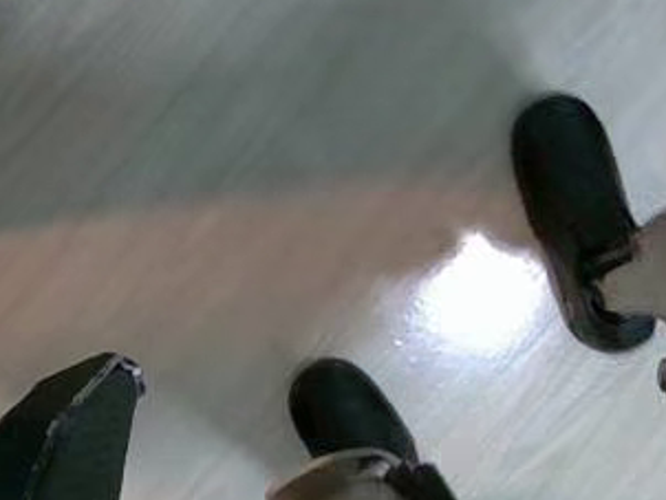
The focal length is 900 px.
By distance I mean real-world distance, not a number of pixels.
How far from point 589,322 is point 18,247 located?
1.160 ft

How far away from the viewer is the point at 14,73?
1.840 ft

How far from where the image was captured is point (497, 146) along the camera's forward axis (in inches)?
22.91

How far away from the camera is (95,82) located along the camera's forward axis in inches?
22.19

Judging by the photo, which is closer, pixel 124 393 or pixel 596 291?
pixel 124 393

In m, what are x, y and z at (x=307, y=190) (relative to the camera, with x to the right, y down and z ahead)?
(-0.016, -0.037, 0.571)

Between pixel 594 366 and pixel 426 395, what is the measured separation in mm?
114

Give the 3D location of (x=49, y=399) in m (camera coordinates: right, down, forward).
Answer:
(-0.029, 0.015, 0.092)

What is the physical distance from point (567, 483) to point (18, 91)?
0.434m

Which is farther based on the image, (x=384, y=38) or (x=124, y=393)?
(x=384, y=38)

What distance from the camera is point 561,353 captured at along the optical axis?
0.587m

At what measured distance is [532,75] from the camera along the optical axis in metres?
0.579

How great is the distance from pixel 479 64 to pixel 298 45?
0.115 meters

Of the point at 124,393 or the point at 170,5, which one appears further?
the point at 170,5

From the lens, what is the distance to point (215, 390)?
22.62 inches

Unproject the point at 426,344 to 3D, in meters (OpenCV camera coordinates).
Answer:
(0.061, 0.062, 0.583)

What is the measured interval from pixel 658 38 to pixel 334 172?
0.226 meters

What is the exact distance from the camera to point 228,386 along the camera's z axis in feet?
1.886

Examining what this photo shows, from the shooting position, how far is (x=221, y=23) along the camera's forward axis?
56.6cm

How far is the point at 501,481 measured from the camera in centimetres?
58.9

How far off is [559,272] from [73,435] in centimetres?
48.3
